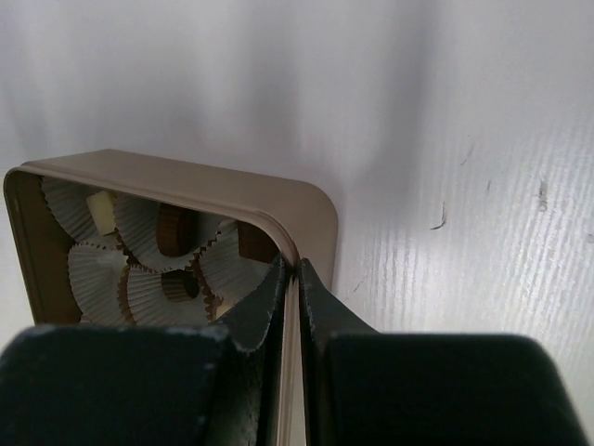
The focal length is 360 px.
The camera sees the spot at pixel (445, 38) at a depth of 14.9 cm.
The spot at pixel (570, 89) is at a depth of 13.8 cm.
In this photo, of the spot at pixel (122, 81) and the spot at pixel (550, 52), the more distant one is the spot at pixel (122, 81).
The distance separating the spot at pixel (144, 293) and the spot at pixel (445, 38) is roughly 22.0 cm.
Of the spot at pixel (483, 260) and the spot at pixel (144, 293), the one farther from the camera is the spot at pixel (144, 293).
The depth of the spot at pixel (555, 181) is 14.9 cm.
